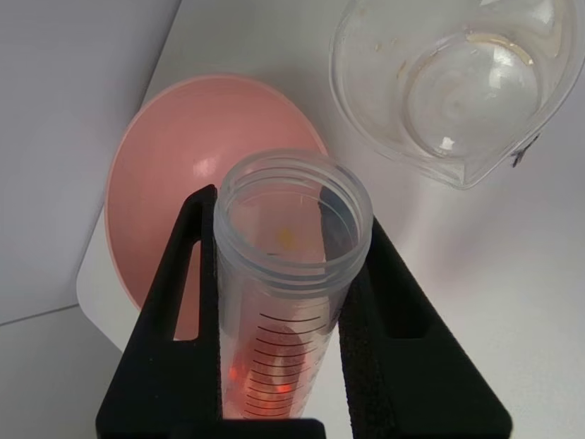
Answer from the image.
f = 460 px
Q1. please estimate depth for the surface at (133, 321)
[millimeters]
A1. Its depth is about 370 mm.

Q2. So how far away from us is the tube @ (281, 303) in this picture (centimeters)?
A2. Approximately 9.5 cm.

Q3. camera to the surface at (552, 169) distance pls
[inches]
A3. I'd say 9.8 in.

